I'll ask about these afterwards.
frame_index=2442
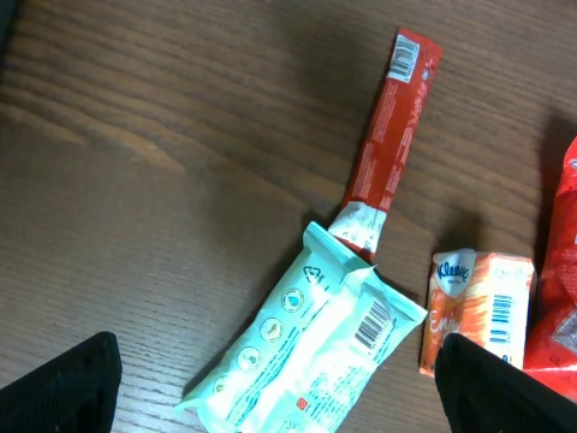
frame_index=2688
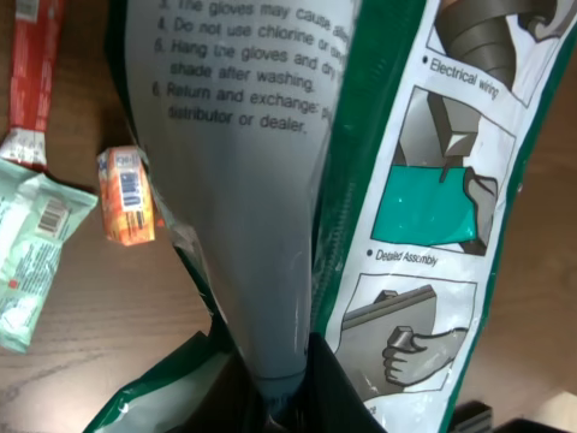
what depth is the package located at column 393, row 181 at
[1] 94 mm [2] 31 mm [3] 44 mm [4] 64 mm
[1] 94 mm
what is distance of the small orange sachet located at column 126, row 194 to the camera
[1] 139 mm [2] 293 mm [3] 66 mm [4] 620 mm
[2] 293 mm
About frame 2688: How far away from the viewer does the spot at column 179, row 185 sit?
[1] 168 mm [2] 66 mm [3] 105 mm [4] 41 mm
[2] 66 mm
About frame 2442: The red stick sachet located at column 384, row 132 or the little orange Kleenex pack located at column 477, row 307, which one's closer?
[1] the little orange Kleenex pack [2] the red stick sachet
[1] the little orange Kleenex pack
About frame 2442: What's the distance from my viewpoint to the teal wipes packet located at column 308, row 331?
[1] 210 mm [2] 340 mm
[1] 210 mm
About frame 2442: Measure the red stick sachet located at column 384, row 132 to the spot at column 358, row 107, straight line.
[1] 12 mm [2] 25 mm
[2] 25 mm
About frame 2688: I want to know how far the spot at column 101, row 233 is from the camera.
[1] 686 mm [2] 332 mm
[2] 332 mm
